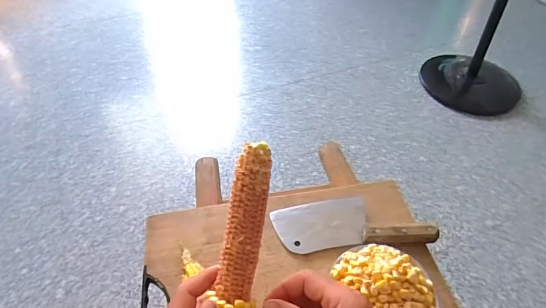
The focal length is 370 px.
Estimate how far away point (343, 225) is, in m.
0.522
